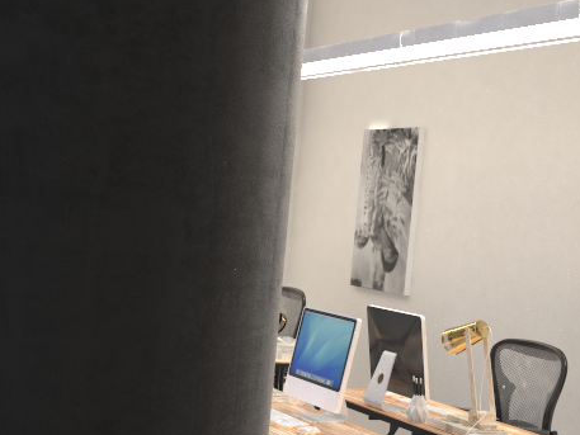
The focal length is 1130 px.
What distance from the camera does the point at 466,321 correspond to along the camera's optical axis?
24.1 ft

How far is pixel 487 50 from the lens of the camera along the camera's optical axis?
479 cm

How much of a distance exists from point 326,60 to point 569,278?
6.32ft

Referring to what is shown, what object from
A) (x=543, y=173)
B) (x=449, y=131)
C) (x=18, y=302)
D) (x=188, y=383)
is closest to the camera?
(x=18, y=302)

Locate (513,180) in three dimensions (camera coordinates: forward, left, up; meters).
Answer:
(7.04, -1.39, 0.23)

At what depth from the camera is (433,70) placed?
7894 millimetres

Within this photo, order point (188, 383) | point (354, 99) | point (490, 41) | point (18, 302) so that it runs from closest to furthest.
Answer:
point (18, 302), point (188, 383), point (490, 41), point (354, 99)

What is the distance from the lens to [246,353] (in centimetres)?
93

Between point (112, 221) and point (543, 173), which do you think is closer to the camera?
point (112, 221)

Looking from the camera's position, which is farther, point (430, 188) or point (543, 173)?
point (430, 188)

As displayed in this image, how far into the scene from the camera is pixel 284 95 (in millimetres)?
957

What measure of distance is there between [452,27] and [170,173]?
4197mm

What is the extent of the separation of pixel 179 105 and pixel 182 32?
0.05 m

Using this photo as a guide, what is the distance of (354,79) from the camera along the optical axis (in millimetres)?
8826

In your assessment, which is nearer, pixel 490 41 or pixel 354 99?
pixel 490 41

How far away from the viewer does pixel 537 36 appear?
4495 millimetres

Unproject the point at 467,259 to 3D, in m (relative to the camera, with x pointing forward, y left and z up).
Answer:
(7.38, -1.16, -0.27)

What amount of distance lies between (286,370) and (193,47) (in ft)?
24.0

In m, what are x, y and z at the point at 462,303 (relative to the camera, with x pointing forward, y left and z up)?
(7.39, -1.13, -0.57)

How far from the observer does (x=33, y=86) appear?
79cm

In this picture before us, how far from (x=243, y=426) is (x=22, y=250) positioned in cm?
26

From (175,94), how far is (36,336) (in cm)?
21

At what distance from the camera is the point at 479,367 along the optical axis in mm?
7186
